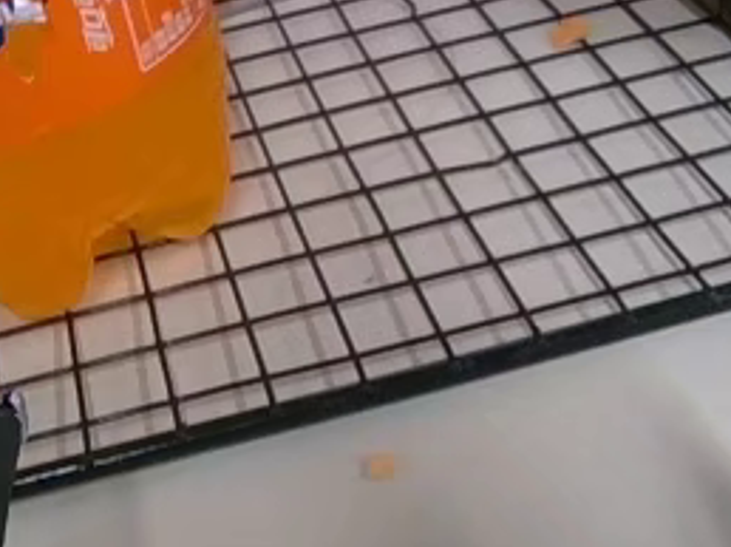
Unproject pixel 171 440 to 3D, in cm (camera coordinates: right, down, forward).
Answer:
(-2.7, 2.3, 15.2)

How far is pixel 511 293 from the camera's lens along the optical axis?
16.6cm

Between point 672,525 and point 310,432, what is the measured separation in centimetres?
5.1

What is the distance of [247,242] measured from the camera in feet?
0.609

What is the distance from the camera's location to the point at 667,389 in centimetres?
16.1

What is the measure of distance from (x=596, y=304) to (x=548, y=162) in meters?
0.036

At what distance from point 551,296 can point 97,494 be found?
7.2 centimetres

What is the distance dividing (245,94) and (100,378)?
7.6 centimetres

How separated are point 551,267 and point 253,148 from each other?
0.205 ft

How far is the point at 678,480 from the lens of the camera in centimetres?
14.8

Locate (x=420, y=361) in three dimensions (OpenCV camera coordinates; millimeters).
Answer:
(8, 13, 162)

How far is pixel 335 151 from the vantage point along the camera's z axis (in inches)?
7.94

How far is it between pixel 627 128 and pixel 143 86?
0.286 feet

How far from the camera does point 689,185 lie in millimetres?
185

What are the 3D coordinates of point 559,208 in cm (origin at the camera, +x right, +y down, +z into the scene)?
(3.1, -1.0, 18.3)

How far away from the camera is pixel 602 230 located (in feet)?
0.584

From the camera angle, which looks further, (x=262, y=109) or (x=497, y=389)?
(x=262, y=109)

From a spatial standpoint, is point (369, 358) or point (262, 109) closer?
point (369, 358)

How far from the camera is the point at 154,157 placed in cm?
16.3

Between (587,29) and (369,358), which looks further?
(587,29)

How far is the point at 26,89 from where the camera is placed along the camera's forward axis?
5.78 inches
